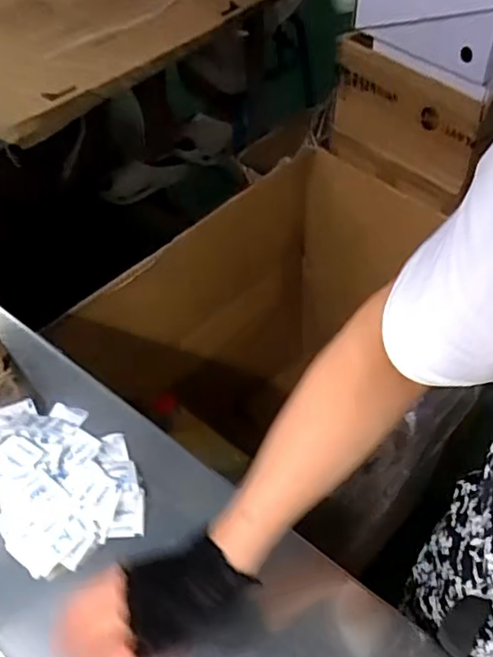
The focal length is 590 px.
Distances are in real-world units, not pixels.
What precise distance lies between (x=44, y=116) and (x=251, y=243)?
37.3 cm

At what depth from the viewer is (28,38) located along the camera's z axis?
1.08 metres

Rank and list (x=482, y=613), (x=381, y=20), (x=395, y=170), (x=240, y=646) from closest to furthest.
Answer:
(x=482, y=613)
(x=240, y=646)
(x=381, y=20)
(x=395, y=170)

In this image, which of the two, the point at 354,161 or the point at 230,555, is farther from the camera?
the point at 354,161

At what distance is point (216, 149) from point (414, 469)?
119.1cm

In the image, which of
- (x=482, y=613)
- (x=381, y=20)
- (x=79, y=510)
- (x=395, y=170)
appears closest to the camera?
(x=482, y=613)

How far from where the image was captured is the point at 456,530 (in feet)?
1.38

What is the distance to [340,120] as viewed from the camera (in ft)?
3.56

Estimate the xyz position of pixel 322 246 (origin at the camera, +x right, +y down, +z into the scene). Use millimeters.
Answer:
(158, -152, 1239)

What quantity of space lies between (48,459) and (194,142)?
1.30 metres

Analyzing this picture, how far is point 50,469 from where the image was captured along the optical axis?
56.8 centimetres

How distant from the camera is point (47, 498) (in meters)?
0.54

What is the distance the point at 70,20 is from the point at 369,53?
0.48 m

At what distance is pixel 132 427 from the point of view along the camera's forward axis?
24.17 inches

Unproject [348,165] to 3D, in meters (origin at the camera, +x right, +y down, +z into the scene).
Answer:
(0.180, -0.266, 1.077)

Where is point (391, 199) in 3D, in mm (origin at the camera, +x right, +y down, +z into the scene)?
(250, -209, 1050)

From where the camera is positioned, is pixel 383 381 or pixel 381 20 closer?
pixel 383 381

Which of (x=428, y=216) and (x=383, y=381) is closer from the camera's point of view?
(x=383, y=381)

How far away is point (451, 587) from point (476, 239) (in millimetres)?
295

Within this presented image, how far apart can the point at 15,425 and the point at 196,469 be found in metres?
0.18

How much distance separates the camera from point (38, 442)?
589 mm

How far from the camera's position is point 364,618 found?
2.085 ft

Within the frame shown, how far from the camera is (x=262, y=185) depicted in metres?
1.09
